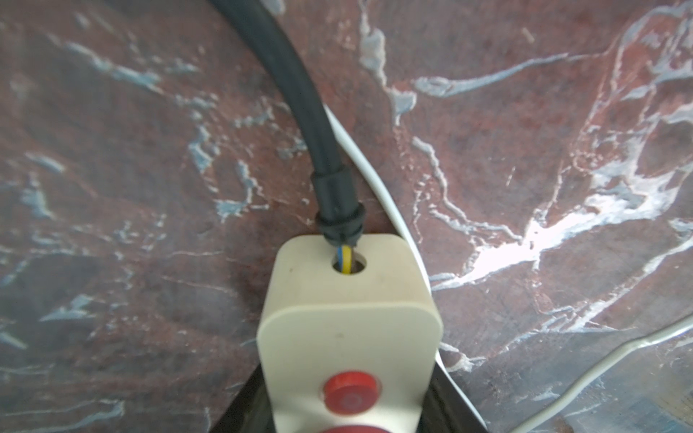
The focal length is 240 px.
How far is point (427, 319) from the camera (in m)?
0.06
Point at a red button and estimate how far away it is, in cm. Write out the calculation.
Position in the image: (350, 391)
Opposite edges: (324, 396), (378, 389)
Span in the image = √((378 - 324)² + (396 - 389)²) = 54 px
Real span ≈ 1.5 cm
Depth = focal length · real span / span in the image = 240 · 1.5 / 54 = 6.7 cm
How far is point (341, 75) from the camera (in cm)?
6.1
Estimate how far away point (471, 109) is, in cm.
7.1
